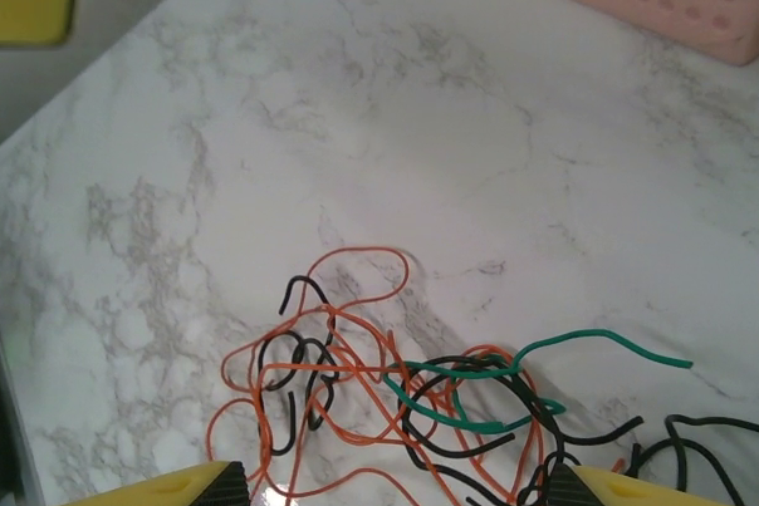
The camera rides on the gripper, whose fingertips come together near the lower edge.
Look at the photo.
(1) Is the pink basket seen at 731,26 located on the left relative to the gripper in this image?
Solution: no
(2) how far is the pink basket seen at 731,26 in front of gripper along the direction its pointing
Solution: approx. 19.2 centimeters
